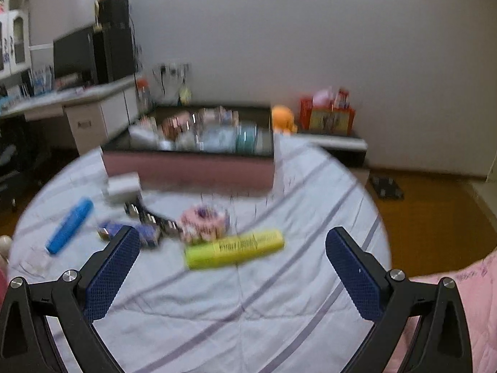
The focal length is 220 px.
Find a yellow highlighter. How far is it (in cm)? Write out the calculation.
Position in the image: (234, 248)
Edges: (232, 235), (237, 265)
Span in pixels = √((237 - 232)² + (265 - 235)²) = 30 px
True span ≈ 3.1 cm
Distance = focal length × true span / span in pixels = 220 × 3.1 / 30 = 22.7 cm
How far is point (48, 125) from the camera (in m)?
1.801
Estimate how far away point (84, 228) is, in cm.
23.6
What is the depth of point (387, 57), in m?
1.116
